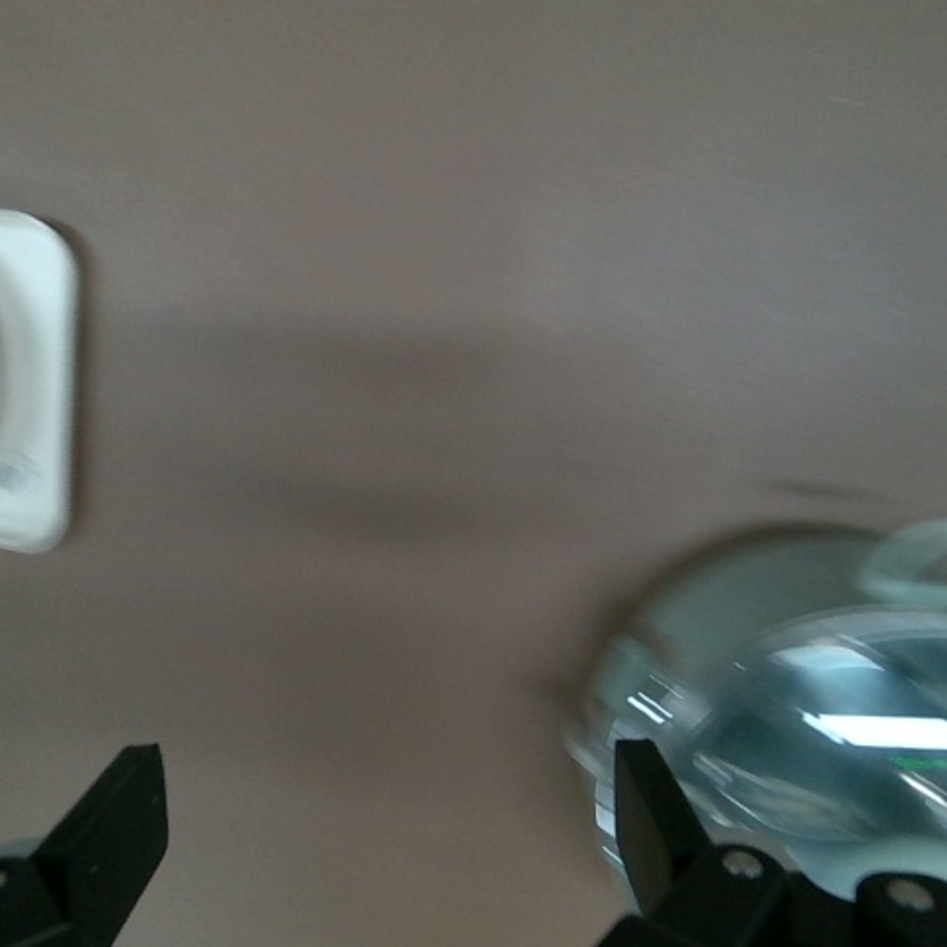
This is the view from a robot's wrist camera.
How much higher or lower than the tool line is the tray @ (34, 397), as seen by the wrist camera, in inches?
Aligning the fingers with the tray @ (34, 397), as seen in the wrist camera, takes a vertical move of 3 inches up.
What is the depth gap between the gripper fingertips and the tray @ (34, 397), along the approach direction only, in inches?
The forward distance from the fingertips along the gripper's pointing direction to the tray @ (34, 397) is 14 inches.
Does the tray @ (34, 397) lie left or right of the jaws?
For alignment with the tray @ (34, 397), the direction of travel is left.
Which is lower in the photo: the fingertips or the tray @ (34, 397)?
The fingertips are lower in the photo.
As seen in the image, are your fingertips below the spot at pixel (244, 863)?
No.
